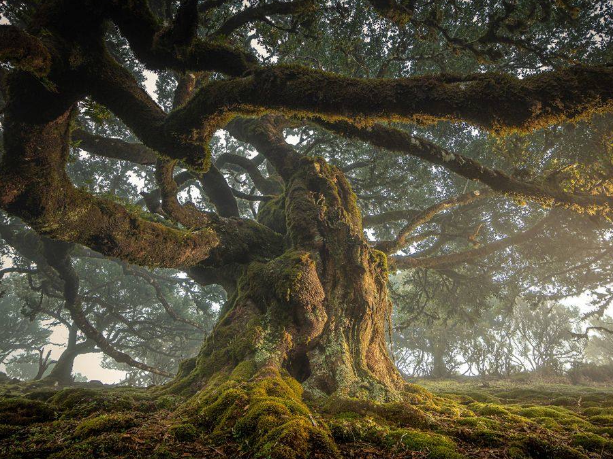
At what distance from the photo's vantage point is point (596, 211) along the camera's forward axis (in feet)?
24.9

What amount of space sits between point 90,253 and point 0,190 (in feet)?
41.7

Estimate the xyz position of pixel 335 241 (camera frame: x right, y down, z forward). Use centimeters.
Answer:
(68, 25, 730)

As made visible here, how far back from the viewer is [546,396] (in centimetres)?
844

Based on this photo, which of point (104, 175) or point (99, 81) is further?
point (104, 175)

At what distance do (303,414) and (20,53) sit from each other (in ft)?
17.7

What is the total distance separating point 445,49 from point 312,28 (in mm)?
4675

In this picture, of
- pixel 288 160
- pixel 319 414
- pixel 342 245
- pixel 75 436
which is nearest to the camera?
pixel 75 436

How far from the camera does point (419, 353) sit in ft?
92.6

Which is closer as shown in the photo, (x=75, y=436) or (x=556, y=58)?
(x=75, y=436)

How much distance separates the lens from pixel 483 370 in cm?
2408

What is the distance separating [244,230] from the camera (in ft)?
26.2

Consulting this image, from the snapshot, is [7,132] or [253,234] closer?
[7,132]

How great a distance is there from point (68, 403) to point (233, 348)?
2.44m

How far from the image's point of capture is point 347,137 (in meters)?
5.99

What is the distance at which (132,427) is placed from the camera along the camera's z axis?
132 inches

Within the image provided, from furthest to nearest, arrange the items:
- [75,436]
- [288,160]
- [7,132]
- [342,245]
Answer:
[288,160] > [342,245] > [7,132] > [75,436]

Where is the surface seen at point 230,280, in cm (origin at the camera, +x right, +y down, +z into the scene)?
(-194, 128, 799)

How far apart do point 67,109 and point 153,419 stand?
5.03 metres

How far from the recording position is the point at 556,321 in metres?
27.7

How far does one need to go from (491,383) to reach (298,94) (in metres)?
18.1

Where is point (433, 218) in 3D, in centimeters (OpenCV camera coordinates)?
(586, -55, 1439)

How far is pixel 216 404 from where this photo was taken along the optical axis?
3639 millimetres
